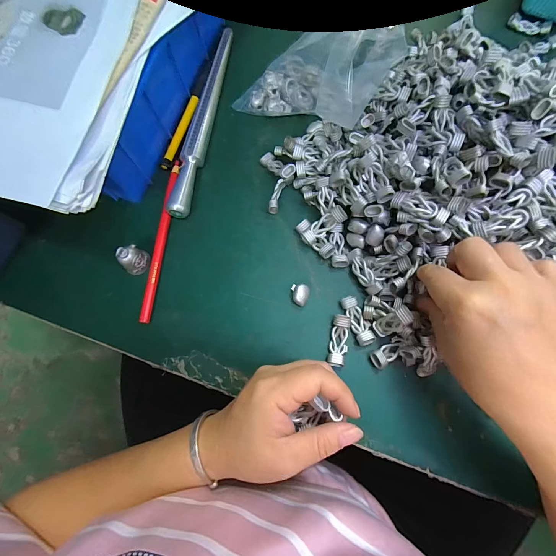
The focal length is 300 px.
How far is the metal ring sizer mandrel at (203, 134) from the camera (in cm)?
31.8
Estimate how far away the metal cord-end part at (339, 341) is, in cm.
27.1
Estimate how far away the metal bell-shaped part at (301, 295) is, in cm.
28.1
